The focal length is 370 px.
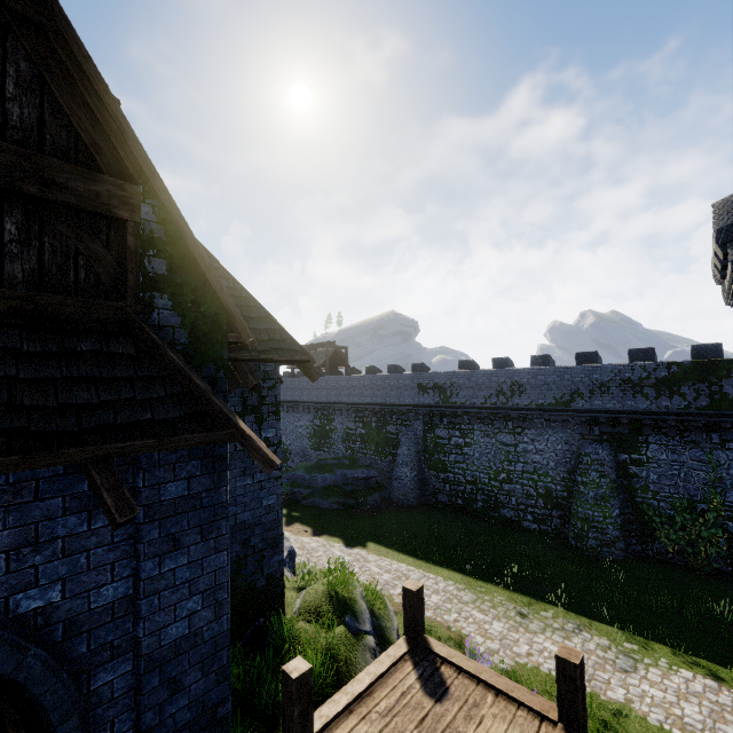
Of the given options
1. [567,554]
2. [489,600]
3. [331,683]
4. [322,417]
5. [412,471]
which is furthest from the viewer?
[322,417]

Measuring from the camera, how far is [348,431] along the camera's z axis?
35.2 metres

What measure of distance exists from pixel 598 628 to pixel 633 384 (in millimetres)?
12049

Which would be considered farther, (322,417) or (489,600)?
(322,417)

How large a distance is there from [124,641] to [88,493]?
60.8 inches

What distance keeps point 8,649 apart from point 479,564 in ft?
65.0

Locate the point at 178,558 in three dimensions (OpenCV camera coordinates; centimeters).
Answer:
(-204, 207, 396)

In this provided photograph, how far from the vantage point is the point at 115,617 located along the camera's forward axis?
140 inches

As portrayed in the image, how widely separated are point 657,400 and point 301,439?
31.4m

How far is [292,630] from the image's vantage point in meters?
7.76

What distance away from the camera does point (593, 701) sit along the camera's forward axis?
34.7ft

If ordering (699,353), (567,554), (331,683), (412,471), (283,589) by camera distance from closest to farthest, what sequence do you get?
(331,683) → (283,589) → (567,554) → (699,353) → (412,471)

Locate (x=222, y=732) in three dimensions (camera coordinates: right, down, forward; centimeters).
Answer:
(-166, 422, 422)

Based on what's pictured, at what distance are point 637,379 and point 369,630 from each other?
62.1 ft

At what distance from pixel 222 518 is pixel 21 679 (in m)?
1.90

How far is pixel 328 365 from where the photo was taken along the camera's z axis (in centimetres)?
3816

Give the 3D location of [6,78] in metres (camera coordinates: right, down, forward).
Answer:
(-3.17, -2.53, 3.22)

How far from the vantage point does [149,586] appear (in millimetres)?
3754

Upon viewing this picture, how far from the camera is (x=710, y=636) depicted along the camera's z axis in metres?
13.4

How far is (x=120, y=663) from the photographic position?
359cm

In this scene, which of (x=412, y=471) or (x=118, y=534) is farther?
(x=412, y=471)

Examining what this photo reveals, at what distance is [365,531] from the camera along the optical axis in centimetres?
2347
